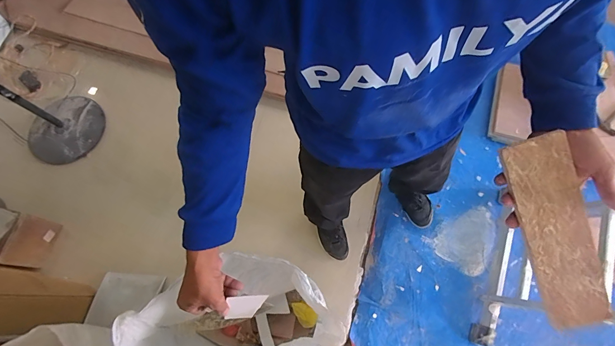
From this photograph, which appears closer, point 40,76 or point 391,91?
point 391,91

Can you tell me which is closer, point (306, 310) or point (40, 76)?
point (306, 310)

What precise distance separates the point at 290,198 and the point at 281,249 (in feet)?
0.763

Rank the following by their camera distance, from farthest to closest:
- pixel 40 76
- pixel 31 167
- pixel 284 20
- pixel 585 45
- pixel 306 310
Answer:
pixel 40 76
pixel 31 167
pixel 306 310
pixel 585 45
pixel 284 20

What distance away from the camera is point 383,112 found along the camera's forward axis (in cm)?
39.3

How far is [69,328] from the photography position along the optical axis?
63.6 centimetres

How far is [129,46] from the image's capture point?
72.81 inches

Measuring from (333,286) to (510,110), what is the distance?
3.727 ft

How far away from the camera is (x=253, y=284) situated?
0.870m

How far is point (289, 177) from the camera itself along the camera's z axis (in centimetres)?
149.3

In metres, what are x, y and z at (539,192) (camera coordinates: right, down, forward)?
(0.332, 0.028, 0.465)

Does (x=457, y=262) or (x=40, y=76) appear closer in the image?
(x=457, y=262)

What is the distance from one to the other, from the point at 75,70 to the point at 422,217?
78.22 inches

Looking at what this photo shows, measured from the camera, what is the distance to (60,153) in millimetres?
1648

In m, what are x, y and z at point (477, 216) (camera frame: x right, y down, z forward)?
(0.761, 0.193, 1.451)

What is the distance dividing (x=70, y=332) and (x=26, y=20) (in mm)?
2012

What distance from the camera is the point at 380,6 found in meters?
0.230

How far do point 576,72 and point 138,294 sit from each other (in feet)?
4.915

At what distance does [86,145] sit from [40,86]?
58.8 centimetres

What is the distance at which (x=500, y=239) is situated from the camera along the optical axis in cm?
137.0

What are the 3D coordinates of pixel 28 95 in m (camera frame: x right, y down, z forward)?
(-1.511, -0.419, 1.740)

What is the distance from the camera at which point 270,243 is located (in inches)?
55.01

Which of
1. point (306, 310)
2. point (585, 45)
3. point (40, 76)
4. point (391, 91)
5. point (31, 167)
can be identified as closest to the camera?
point (391, 91)
